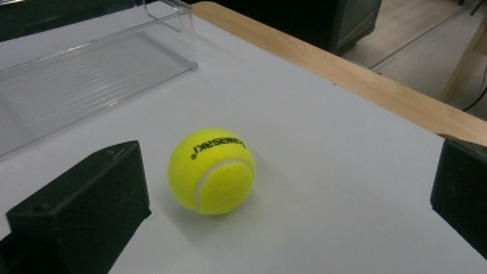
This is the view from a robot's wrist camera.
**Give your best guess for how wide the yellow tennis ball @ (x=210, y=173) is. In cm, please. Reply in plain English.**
Best guess: 6.3 centimeters.

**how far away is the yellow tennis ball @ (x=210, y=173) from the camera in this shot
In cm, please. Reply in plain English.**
It's 19.8 centimeters away.

